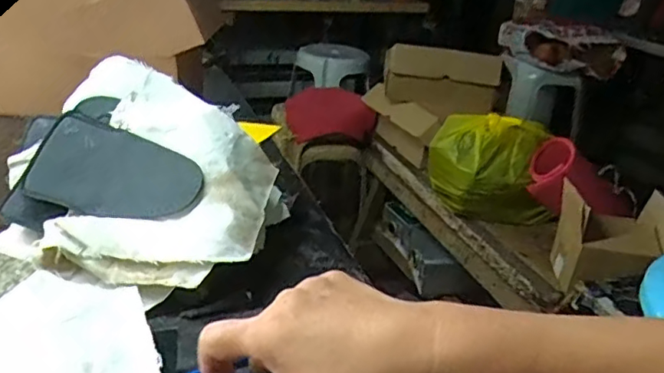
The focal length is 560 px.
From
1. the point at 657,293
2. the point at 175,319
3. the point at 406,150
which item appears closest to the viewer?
the point at 175,319

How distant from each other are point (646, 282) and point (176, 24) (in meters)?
0.687

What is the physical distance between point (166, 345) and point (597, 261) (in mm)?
748

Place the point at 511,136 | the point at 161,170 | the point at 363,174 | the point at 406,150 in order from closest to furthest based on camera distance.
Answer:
the point at 161,170 → the point at 511,136 → the point at 406,150 → the point at 363,174

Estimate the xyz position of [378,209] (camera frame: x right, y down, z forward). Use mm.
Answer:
(133, 67, 1595)

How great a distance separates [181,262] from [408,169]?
102.6 centimetres

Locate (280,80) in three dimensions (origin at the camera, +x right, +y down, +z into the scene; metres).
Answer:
(-0.228, -0.464, 2.462)

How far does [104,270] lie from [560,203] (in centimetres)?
85.0

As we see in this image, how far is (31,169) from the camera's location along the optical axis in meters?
0.503

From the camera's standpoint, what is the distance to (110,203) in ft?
1.618

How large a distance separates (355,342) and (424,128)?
1071 mm

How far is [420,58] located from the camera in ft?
4.364

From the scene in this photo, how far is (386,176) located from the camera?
1495 mm

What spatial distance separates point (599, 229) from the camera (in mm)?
877

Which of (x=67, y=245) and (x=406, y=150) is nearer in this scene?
(x=67, y=245)

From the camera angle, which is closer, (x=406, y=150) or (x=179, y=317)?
(x=179, y=317)

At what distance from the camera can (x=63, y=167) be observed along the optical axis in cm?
50.1

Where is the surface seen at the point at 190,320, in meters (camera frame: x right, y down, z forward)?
(-0.114, 0.107, 0.449)

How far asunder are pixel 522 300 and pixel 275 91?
174.6 cm

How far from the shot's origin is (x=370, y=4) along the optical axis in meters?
2.597

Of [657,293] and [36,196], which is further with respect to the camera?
[657,293]

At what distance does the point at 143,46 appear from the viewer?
0.788 meters

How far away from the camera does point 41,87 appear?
2.707ft
